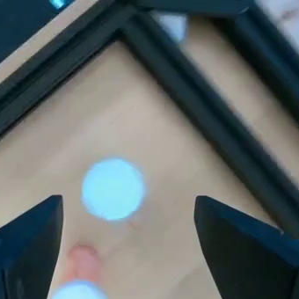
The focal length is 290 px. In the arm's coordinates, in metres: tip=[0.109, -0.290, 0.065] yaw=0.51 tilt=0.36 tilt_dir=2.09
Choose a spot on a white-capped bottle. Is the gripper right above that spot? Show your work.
White-capped bottle: at (112, 186)
Going straight down, the gripper lands at: (133, 201)
Gap right in the image ≈ -0.008 m
Gap up in the image ≈ 0.006 m
Image right, in the arm's axes = (cos(yaw), sin(yaw)) = (cos(0.51), sin(0.51)) = (0.873, 0.488)
Image up, in the arm's axes = (-sin(yaw), cos(yaw)) = (-0.488, 0.873)
Move = gap right × image right + gap up × image up = -0.008 × (0.873, 0.488) + 0.006 × (-0.488, 0.873) = (-0.010, 0.001) m
New position = tip + move = (0.109, -0.290) + (-0.010, 0.001) = (0.099, -0.289) m
Distance to move = √((-0.010)² + 0.001²) = 0.010 m
Lined up (within 0.02 m)? 0.010 < 0.02, so yes
